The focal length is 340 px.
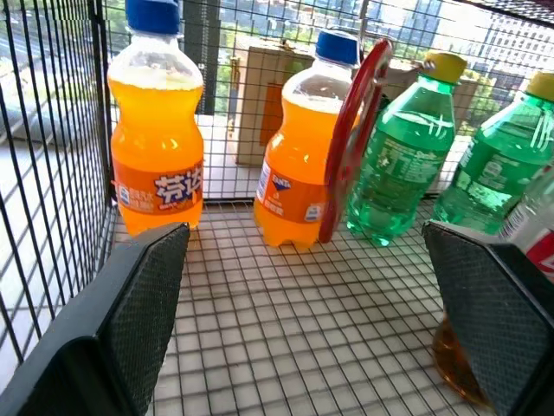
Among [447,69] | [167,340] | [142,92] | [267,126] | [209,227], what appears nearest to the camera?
[167,340]

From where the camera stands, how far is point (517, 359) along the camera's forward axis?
6.5 cm

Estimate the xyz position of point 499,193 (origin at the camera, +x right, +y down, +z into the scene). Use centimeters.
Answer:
(19.1, -1.4, 29.3)

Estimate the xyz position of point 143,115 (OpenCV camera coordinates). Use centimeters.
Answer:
(-8.3, -5.8, 20.9)

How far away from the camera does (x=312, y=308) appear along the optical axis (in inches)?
9.33

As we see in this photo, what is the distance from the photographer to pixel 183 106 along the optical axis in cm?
21.7

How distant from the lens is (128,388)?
6.3 cm

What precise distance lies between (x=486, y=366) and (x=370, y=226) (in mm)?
240

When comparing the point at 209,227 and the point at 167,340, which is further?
the point at 209,227

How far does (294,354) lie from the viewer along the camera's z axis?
20.2 cm

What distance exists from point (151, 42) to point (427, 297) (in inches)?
10.39

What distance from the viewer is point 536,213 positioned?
6.01 inches

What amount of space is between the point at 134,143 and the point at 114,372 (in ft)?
0.600

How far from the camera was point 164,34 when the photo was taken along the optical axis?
20.4 centimetres

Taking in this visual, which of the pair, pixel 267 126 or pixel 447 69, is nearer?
pixel 447 69

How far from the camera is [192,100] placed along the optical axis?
220 millimetres

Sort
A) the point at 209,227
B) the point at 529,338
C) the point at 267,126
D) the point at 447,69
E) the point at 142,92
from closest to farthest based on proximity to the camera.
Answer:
the point at 529,338 → the point at 142,92 → the point at 447,69 → the point at 209,227 → the point at 267,126

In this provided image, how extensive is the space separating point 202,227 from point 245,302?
0.295 feet

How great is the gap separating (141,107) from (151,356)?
0.172m

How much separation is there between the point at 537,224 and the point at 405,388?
0.375ft

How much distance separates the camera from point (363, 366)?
204mm

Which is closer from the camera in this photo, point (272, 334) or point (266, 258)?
point (272, 334)

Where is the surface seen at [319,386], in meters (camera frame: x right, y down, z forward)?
(0.023, 0.097, 0.188)
